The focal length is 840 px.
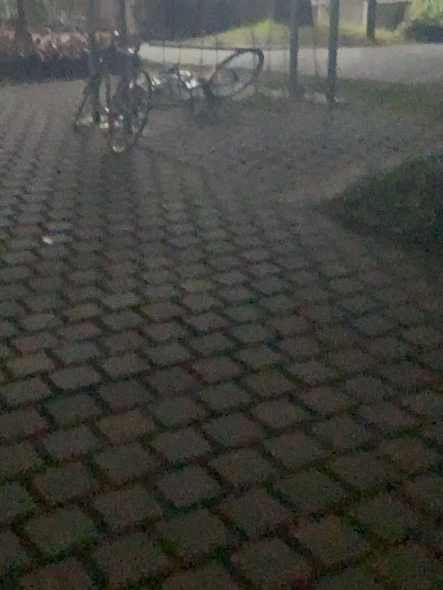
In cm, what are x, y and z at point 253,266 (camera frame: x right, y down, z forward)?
(16, -15, 425)

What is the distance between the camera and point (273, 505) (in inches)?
95.0

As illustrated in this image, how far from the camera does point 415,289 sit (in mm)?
3992

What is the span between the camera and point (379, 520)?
7.75 feet

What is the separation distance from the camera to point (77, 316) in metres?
3.62

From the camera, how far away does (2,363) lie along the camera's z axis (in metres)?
3.20

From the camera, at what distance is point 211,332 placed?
3.51 m

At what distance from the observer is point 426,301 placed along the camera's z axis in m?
3.87

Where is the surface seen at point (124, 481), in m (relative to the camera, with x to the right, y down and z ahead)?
(-0.29, 0.55, 2.50)

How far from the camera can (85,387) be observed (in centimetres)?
303

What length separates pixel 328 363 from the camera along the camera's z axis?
328cm
